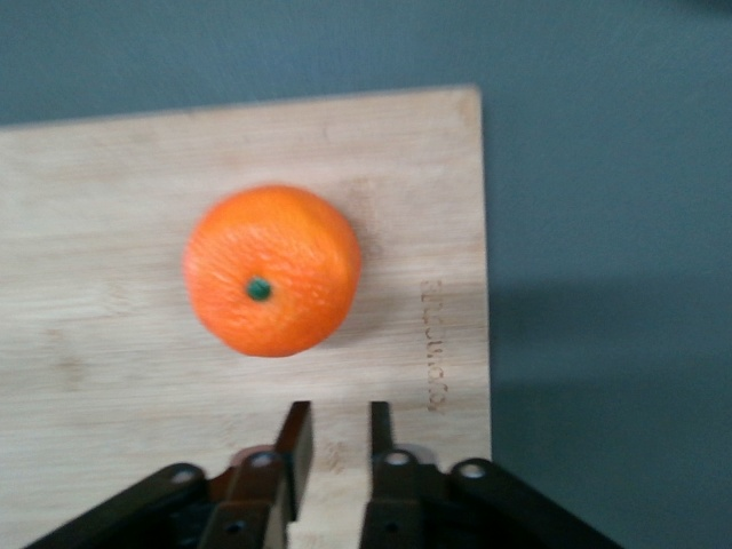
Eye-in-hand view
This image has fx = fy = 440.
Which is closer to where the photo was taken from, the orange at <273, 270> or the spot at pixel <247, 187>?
orange at <273, 270>
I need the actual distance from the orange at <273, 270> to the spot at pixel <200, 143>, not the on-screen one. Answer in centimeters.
8.5
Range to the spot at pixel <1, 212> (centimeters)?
20.9
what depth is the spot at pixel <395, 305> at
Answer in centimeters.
21.3
